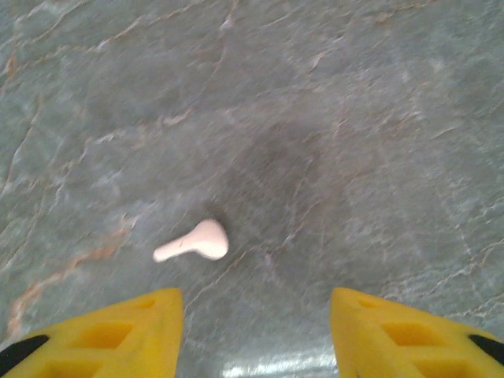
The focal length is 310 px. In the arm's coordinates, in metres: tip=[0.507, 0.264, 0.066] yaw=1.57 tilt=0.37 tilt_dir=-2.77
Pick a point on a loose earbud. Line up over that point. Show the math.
Loose earbud: at (194, 242)
Going straight down, the gripper lands at: (268, 258)
Offset right in the picture ≈ -0.030 m
Offset up in the picture ≈ 0.008 m
Picture right, in the arm's axes = (cos(yaw), sin(yaw)) = (cos(1.57), sin(1.57)) = (0.001, 1.000)
Picture up, in the arm's axes = (-sin(yaw), cos(yaw)) = (-1.000, 0.001)
Move = offset right · picture right + offset up · picture up = -0.030 · (0.001, 1.000) + 0.008 · (-1.000, 0.001) = (-0.008, -0.030) m
Goal = tip + move = (0.507, 0.264) + (-0.008, -0.030) = (0.499, 0.234) m
Length of the move = √((-0.008)² + (-0.030)²) = 0.031 m
Lined up already (within 0.02 m)? 0.031 ≥ 0.02, so no
